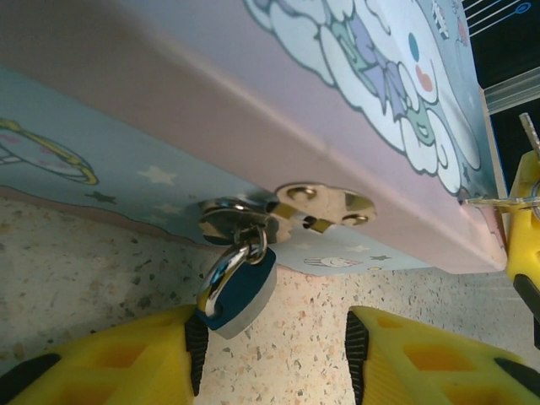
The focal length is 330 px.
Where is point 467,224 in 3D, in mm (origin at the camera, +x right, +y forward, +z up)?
(48, 79, -5)

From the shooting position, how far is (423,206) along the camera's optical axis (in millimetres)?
61

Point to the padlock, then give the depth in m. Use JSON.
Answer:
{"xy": [239, 291], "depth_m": 0.078}

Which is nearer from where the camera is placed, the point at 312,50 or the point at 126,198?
the point at 312,50

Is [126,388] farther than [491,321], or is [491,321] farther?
[491,321]

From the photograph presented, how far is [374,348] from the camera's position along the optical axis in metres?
0.07

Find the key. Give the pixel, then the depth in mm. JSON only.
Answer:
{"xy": [490, 202], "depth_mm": 86}

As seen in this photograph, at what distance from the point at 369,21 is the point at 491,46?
1.994 feet

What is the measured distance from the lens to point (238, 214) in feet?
0.22

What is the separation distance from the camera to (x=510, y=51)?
53.0cm

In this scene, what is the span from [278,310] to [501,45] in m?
0.61

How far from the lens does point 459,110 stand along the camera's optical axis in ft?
0.32

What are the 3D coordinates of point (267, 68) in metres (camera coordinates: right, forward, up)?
(0.000, 0.038, 0.016)

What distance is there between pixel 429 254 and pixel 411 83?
0.135ft

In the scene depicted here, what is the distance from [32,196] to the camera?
7.6cm

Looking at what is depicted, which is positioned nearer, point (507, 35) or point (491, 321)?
point (491, 321)

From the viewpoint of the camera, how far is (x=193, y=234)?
0.308ft

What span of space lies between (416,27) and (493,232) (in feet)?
0.20

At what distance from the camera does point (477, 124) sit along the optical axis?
112 mm
